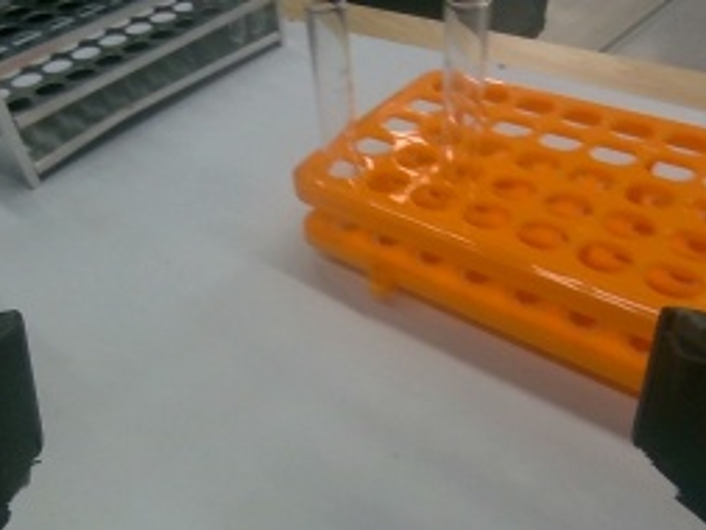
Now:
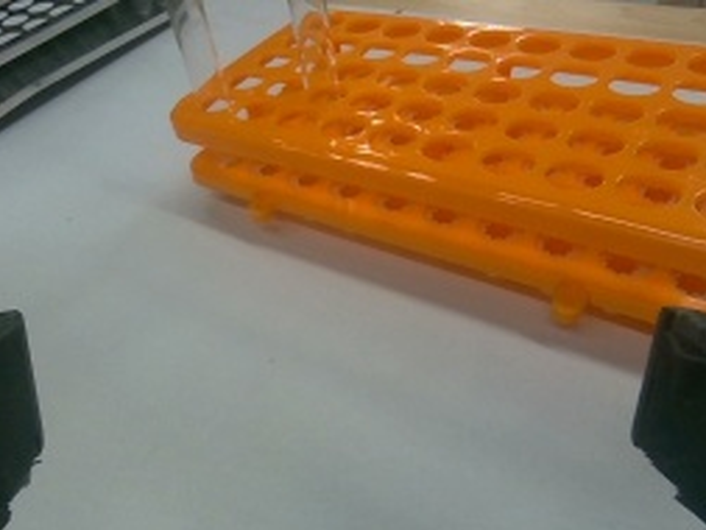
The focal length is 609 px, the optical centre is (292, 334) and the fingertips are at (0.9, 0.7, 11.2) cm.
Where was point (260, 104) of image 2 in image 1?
[389, 173]
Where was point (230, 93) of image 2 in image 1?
[356, 156]
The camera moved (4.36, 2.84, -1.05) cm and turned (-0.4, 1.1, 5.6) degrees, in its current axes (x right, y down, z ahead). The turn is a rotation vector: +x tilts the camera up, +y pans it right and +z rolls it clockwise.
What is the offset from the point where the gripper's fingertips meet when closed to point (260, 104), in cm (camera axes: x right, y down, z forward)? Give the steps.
Same point in image 1: (389, 173)
Lens distortion: small
Corrected for the turn = (389, 173) rotated by (0.4, -1.1, -5.6) degrees = (361, 161)
Disparity in x = 361 − 260 = 101 px
Pixels from centre = 361 − 292 = 69 px
Depth = (focal length × move right − pixels from centre × move ahead) ÷ disparity = (609 × 4.36 − 69 × (-1.05)) ÷ 101 = (2655.24 − (-72.45)) ÷ 101 = 2727.69 ÷ 101 = 27.0 cm
Right of the camera = (x − centre x) × depth ÷ focal length = (260 − 292) × 27.0 ÷ 609 = -1.4 cm
Down from the camera = (y − centre y) × depth ÷ focal length = (104 − 334) × 27.0 ÷ 609 = -10.2 cm
From the fingertips = (right, down, depth) − fingertips = (-1.4, -10.2, 27.0) − (0.9, 0.7, 11.2) = (-2.3, -10.9, 15.8) cm
Would closing now pinch that exact spot? no
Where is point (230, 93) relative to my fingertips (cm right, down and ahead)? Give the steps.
Same point in image 1: (356, 156)
Lens distortion: small
Corrected for the turn = (356, 156) rotated by (0.4, -1.1, -5.6) degrees = (326, 147)
Disparity in x = 326 − 230 = 96 px
Pixels from centre = 326 − 292 = 34 px
Depth = (focal length × move right − pixels from centre × move ahead) ÷ disparity = (609 × 4.36 − 34 × (-1.05)) ÷ 96 = (2655.24 − (-35.7)) ÷ 96 = 2690.94 ÷ 96 = 28.0 cm
Right of the camera = (x − centre x) × depth ÷ focal length = (230 − 292) × 28.0 ÷ 609 = -2.9 cm
Down from the camera = (y − centre y) × depth ÷ focal length = (93 − 334) × 28.0 ÷ 609 = -11.1 cm
From the fingertips = (right, down, depth) − fingertips = (-2.9, -11.1, 28.0) − (0.9, 0.7, 11.2) = (-3.8, -11.8, 16.8) cm
Would closing now pinch that exact spot? no
